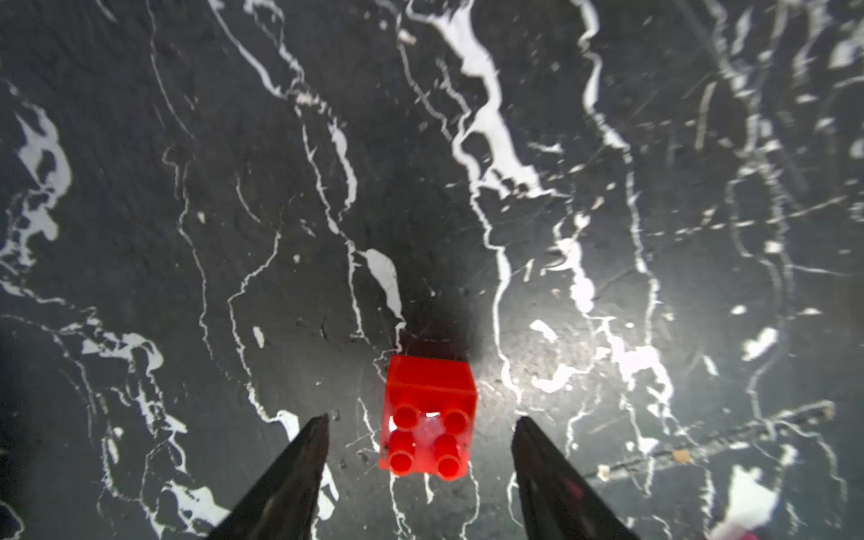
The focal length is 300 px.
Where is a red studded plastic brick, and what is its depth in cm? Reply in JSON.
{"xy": [430, 394], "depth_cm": 10.2}
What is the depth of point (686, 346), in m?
0.119
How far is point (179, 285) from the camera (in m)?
0.114
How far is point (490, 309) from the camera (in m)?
0.116
